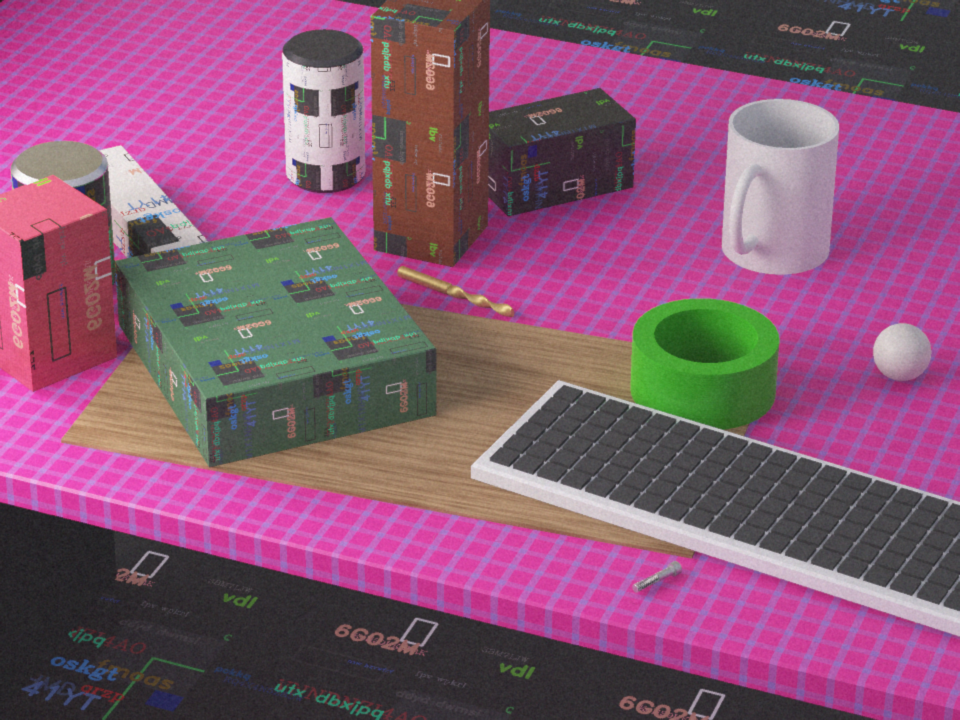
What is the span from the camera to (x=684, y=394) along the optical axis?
2.133 meters

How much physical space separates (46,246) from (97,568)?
112.6 centimetres

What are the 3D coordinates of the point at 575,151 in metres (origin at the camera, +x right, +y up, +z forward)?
(0.078, 0.170, 2.417)

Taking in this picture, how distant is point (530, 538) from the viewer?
80.12 inches

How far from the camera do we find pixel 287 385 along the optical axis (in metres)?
2.092

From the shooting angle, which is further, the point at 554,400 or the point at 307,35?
the point at 307,35

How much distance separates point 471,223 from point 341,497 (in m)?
0.368

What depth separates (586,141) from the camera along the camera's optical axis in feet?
7.931

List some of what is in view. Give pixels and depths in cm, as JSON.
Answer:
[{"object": "box", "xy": [275, 340], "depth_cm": 213.7}]

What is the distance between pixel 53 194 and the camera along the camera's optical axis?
218.0 cm

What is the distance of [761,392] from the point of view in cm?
214.9

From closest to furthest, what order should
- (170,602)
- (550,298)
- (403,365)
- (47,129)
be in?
(403,365), (550,298), (47,129), (170,602)

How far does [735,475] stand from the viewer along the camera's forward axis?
2.067 metres

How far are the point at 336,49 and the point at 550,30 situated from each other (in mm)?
2081

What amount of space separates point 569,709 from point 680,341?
0.948 meters

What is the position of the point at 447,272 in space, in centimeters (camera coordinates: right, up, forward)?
(-2.6, 6.9, 234.3)

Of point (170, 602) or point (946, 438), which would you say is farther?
point (170, 602)

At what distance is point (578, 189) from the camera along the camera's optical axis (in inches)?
95.98
